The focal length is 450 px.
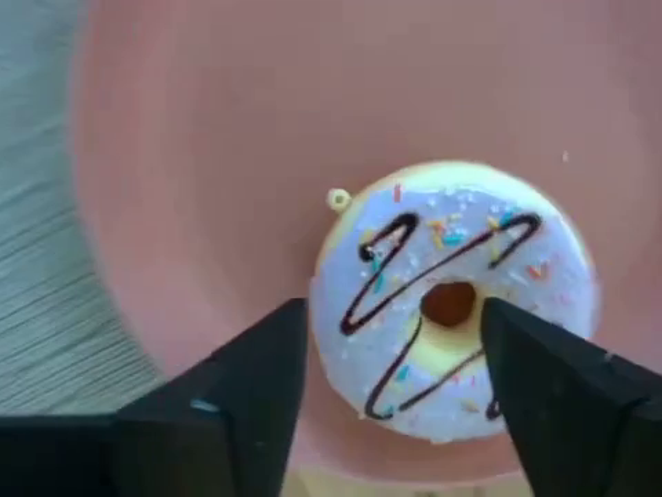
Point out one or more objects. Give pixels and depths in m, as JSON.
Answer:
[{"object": "pale donut", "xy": [454, 311], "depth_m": 0.136}]

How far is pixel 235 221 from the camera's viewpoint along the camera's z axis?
0.465ft

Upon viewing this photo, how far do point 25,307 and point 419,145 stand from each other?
0.14 m

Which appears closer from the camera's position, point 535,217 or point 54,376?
point 535,217

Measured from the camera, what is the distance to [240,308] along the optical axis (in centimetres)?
14.4

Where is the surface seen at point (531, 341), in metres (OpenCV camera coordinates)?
(0.037, 0.017, 0.079)

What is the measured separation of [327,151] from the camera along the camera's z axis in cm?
13.8

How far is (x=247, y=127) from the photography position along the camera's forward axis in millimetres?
136

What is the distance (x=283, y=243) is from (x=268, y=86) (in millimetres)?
47

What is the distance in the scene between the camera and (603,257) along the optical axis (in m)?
0.15

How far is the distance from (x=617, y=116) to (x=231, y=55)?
123 millimetres

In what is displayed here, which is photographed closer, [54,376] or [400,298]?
[400,298]

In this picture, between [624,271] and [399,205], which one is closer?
[399,205]

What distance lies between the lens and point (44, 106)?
138 millimetres

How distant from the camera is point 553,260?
0.12m

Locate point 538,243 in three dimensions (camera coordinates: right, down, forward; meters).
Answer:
(0.055, -0.001, 0.116)

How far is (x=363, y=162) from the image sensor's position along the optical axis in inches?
5.49
